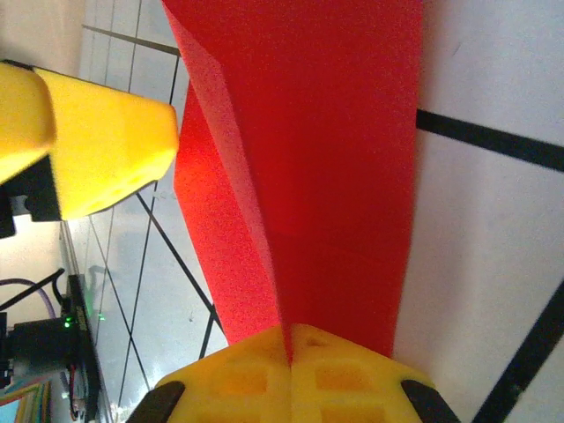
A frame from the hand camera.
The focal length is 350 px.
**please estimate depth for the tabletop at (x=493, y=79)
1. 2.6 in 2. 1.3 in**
1

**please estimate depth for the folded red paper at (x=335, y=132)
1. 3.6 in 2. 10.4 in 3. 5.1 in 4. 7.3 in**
1

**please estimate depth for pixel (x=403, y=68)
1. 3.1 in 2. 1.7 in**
1

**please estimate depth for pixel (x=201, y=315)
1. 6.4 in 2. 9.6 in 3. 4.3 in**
1

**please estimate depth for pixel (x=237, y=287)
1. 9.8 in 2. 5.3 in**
2

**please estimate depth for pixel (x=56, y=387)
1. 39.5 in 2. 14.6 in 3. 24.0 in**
3

